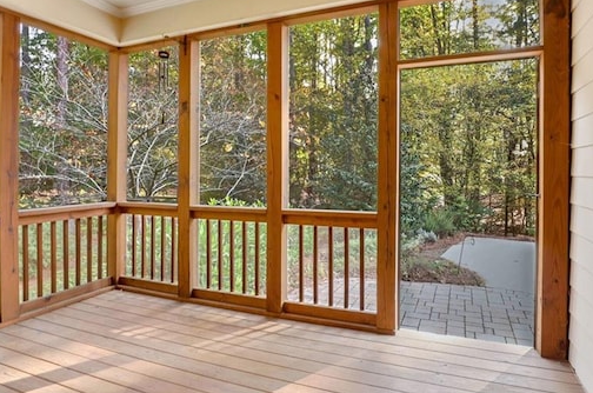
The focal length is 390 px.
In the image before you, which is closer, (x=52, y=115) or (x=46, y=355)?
(x=46, y=355)

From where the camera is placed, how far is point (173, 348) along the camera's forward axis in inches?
101

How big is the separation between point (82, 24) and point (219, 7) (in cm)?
124

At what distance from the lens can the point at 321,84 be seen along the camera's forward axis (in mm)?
3176

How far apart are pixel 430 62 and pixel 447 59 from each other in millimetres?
112

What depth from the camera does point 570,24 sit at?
8.14 ft

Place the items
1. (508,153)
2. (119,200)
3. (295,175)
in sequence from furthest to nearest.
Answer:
(119,200) > (295,175) > (508,153)

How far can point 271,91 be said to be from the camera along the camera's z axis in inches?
126

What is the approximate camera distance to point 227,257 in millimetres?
3762

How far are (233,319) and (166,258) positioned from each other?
1.18 metres

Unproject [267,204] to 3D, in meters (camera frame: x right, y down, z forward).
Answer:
(-0.25, 0.06, 3.27)

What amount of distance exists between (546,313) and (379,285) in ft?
3.33

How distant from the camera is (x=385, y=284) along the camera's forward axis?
2919 millimetres

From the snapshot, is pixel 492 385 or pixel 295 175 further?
pixel 295 175

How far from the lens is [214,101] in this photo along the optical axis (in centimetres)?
364

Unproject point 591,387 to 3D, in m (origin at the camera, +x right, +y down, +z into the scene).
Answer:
(1.48, 0.96, 2.13)

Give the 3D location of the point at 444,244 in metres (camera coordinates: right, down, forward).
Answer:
(1.06, 0.34, 2.96)

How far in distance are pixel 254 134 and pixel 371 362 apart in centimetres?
201

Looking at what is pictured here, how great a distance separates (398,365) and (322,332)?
651 mm

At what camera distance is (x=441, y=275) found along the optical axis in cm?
300

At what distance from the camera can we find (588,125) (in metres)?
2.19

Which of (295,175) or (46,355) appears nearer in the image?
(46,355)

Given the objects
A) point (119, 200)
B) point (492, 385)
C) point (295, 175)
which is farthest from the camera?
point (119, 200)
